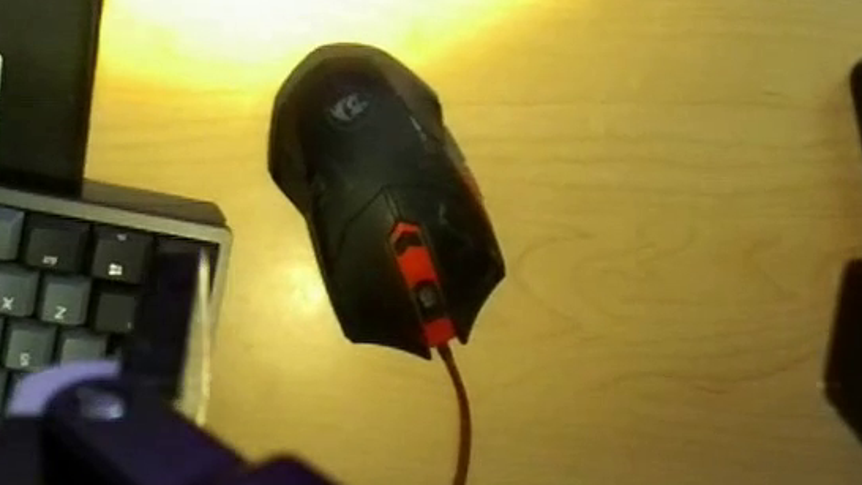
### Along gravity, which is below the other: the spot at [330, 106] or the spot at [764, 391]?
the spot at [764, 391]

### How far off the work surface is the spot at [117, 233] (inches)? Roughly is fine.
roughly 1 inch

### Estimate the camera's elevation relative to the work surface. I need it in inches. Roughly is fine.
roughly 17 inches

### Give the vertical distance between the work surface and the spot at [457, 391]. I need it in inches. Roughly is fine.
roughly 0 inches

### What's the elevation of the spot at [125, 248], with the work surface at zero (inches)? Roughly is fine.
roughly 1 inch

